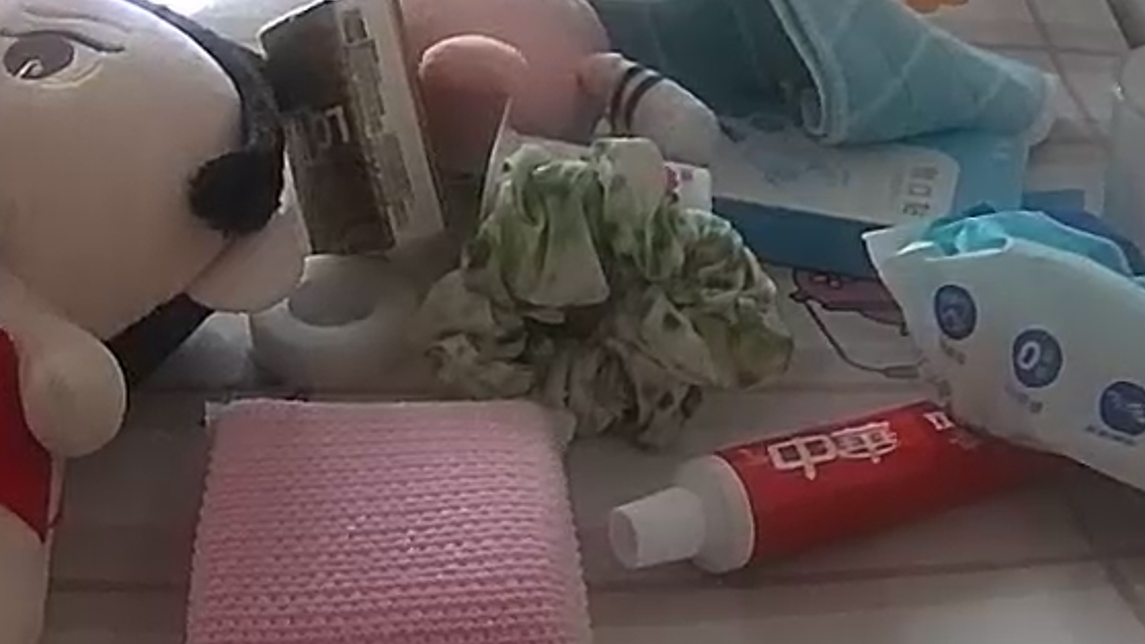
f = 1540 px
Q: Would a line sliding down from the top of the photo reach the pink plush before the green scrunchie?
A: yes
Q: To make the wipes pack bump the pink plush by a sideways shove, should the shove go leftward or rightward, as the camera sees it?
A: leftward
Q: Which should a helper touch first if told to work through the objects from left to right in this photo, the wipes pack or the toothpaste tube?
A: the toothpaste tube
Q: To find the toothpaste tube in the image after spotting the pink plush, should I look right or left?
A: right
